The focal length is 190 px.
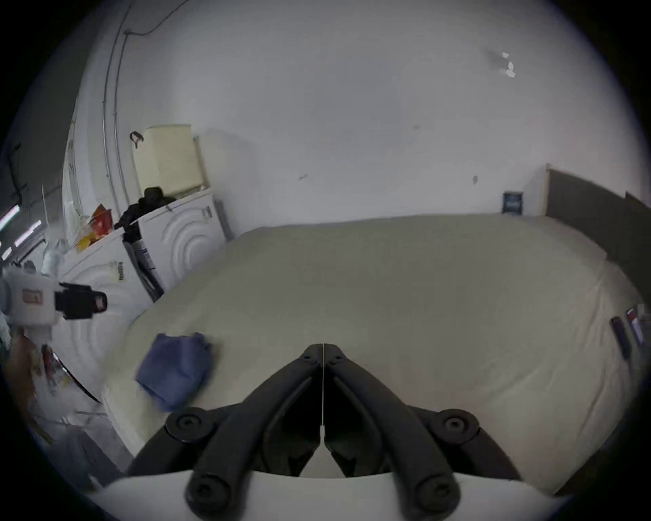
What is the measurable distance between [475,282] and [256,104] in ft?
4.325

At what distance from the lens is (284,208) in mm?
1136

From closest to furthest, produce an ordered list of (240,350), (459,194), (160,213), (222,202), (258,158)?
(240,350) < (160,213) < (459,194) < (258,158) < (222,202)

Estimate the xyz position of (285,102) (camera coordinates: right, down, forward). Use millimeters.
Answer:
(-218, -870, 813)

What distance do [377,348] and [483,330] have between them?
21.2 cm

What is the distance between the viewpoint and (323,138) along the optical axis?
0.891 meters

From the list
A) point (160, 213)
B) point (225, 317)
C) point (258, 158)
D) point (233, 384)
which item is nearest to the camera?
point (233, 384)

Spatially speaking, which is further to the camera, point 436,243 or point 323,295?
point 436,243

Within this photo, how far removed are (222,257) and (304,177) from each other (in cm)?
61.6

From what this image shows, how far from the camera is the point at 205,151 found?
40.43 inches

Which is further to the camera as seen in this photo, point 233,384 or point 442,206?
point 442,206

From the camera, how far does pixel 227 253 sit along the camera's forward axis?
0.874 m

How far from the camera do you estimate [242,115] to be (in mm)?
878

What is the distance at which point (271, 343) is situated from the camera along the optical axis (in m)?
0.353

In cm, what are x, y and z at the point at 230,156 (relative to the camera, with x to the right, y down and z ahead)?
(-61.4, -67.3, 102.8)

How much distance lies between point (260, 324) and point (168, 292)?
557 millimetres

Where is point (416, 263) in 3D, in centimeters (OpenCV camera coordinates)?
(26.2, 0.8, 51.5)

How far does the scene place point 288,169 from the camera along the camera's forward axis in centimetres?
101.2

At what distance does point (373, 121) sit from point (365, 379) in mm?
1073

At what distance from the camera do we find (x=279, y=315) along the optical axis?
0.425 meters

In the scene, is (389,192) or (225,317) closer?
(225,317)

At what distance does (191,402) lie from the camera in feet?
0.756

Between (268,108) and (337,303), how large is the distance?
1.108 meters
